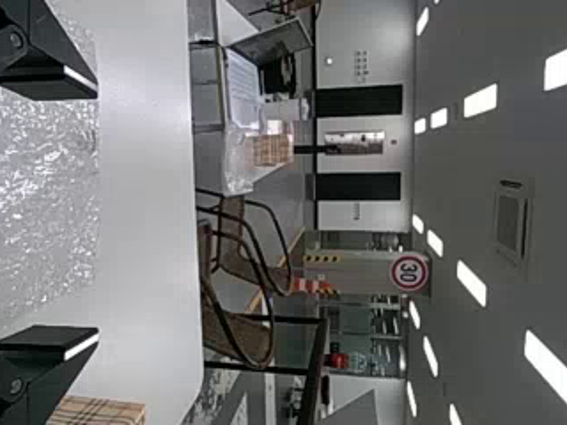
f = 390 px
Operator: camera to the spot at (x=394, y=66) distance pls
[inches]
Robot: approx. 365.4 in
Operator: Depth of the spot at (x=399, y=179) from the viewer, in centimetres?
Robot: approx. 977.5 cm
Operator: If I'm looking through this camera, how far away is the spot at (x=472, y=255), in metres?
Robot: approx. 5.260 m
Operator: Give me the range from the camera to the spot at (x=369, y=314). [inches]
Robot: approx. 421.1 in
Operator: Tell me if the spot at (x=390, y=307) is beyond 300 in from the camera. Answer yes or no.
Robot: yes
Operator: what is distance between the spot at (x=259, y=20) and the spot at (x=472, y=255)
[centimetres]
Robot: approx. 407.7 cm
